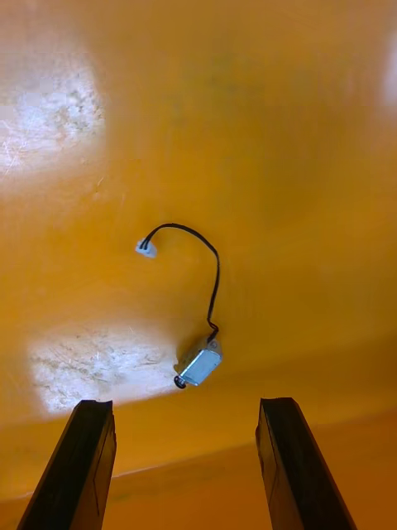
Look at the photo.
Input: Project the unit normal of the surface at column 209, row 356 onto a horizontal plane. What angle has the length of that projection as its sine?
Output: 4 deg
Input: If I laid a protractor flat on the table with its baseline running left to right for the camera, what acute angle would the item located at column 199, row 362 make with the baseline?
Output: 51 deg
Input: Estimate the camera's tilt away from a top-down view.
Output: 24 deg
